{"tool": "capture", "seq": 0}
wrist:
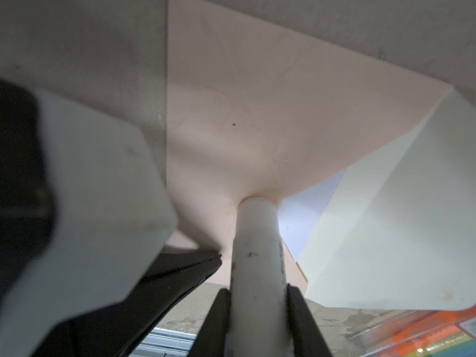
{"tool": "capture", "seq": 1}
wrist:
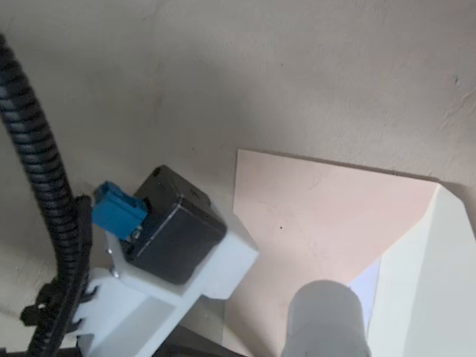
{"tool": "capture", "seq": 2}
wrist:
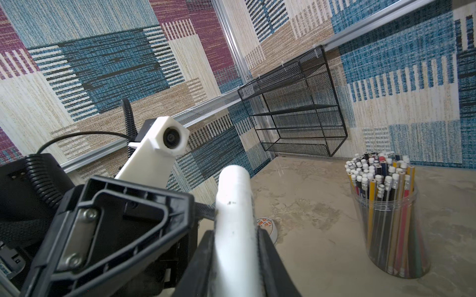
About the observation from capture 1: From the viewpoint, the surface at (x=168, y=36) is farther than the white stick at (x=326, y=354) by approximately 148 millimeters.
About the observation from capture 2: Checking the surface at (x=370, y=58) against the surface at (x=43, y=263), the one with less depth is the surface at (x=43, y=263).
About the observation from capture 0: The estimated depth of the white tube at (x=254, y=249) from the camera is 93 millimeters.
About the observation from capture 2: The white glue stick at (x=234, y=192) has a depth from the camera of 100 millimeters.
